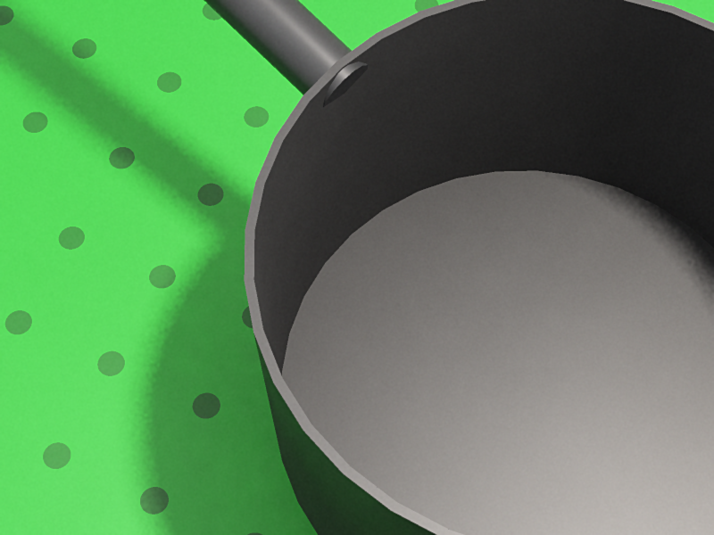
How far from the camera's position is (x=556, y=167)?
1.961ft

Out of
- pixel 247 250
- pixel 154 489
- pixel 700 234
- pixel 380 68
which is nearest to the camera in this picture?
pixel 247 250

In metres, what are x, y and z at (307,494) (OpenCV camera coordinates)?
(-0.017, 0.076, 0.505)

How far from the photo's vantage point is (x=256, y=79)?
62.7 cm

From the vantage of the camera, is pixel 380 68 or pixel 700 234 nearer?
pixel 380 68

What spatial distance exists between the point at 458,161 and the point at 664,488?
14.8cm

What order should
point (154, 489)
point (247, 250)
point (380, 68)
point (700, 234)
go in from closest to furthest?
point (247, 250), point (380, 68), point (154, 489), point (700, 234)

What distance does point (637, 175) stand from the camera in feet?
1.919

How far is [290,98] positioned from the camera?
24.53 inches

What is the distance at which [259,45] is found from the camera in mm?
501

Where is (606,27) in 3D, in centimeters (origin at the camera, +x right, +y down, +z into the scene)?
(8.6, -8.3, 51.7)

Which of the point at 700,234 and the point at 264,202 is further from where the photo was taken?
the point at 700,234

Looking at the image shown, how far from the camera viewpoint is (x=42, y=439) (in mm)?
555

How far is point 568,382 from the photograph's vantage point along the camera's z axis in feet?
1.839

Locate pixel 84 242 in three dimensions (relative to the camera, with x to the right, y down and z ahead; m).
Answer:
(-0.107, -0.010, 0.593)

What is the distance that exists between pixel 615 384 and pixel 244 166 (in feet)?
0.563

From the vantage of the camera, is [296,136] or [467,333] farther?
[467,333]

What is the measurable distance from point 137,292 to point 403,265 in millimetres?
103

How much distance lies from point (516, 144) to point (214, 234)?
0.405 feet

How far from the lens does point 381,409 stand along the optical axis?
1.824ft

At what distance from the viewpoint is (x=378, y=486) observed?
542 mm

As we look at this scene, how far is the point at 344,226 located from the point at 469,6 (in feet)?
0.364

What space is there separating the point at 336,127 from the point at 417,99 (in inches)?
1.57
